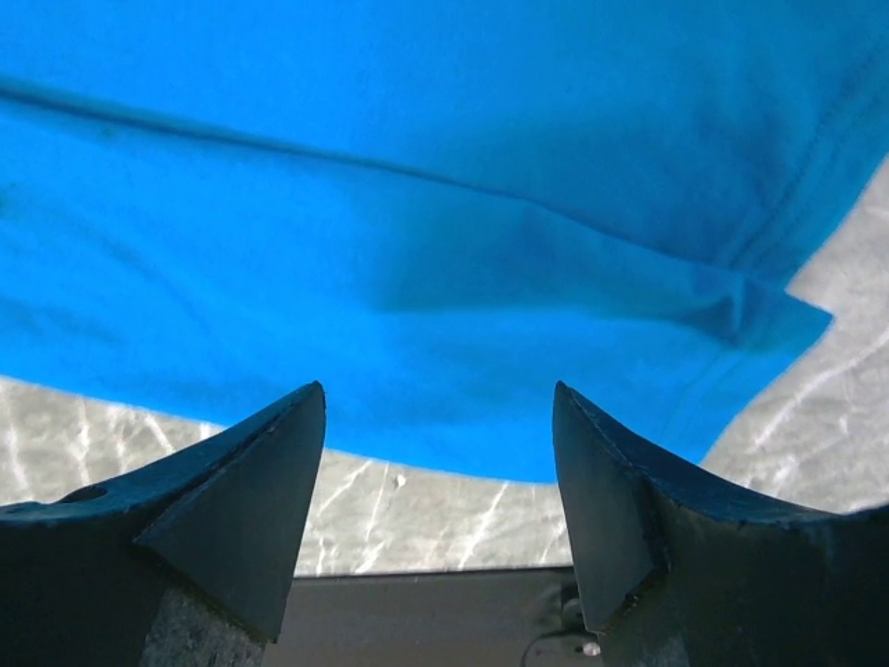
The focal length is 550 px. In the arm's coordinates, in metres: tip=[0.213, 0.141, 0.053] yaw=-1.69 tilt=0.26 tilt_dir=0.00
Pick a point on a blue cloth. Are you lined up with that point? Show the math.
Blue cloth: at (434, 209)
Spot straight below the gripper: (444, 314)
Error right in the image: about -0.002 m
Error up in the image: about 0.037 m
Image right, in the arm's axes = (cos(yaw), sin(yaw)) = (cos(-1.69), sin(-1.69)) = (-0.119, -0.993)
Image up, in the arm's axes = (-sin(yaw), cos(yaw)) = (0.993, -0.119)
Move = error right * image right + error up * image up = -0.002 * (-0.119, -0.993) + 0.037 * (0.993, -0.119) = (0.037, -0.002) m
New position = tip + move = (0.213, 0.141) + (0.037, -0.002) = (0.250, 0.139) m
Distance to move = sqrt(0.037^2 + (-0.002)^2) = 0.037 m
Lined up (within 0.02 m)? 0.037 >= 0.02, so no
